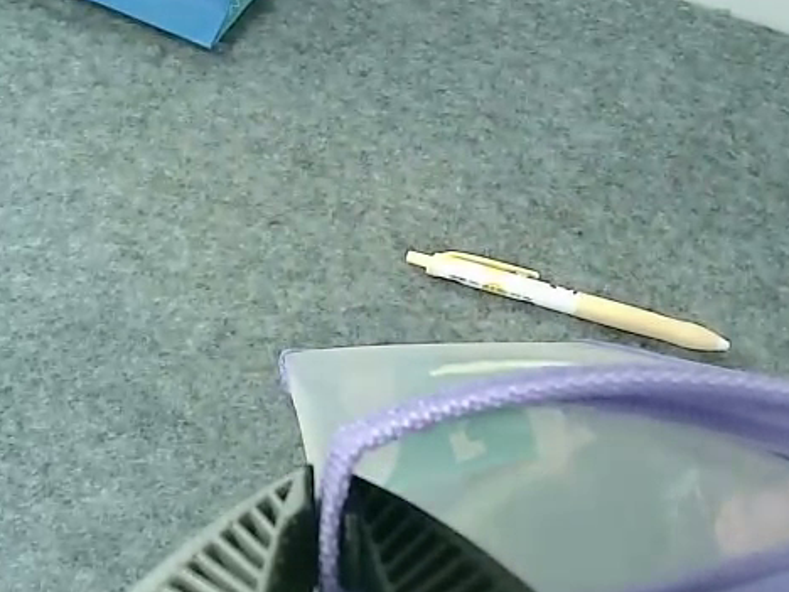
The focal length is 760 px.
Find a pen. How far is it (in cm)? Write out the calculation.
Pixel: (518, 282)
Edges: (409, 252), (728, 343)
Span in pixels = √((728 - 409)² + (343 - 252)²) = 332 px
Physical span ≈ 14.4 cm
Depth = focal length × physical span / span in pixels = 760 × 14.4 / 332 = 33.0 cm
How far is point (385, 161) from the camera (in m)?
0.36
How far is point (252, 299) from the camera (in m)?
0.33
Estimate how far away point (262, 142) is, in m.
0.36
